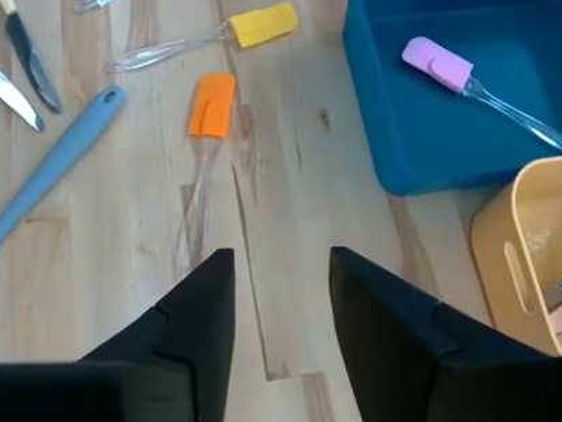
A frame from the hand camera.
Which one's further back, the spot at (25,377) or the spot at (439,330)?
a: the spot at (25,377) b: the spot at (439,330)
b
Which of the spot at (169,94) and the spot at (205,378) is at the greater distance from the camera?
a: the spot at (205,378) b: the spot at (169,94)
b
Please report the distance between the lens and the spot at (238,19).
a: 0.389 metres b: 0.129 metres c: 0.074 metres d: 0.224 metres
a
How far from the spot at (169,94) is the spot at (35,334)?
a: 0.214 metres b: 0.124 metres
a
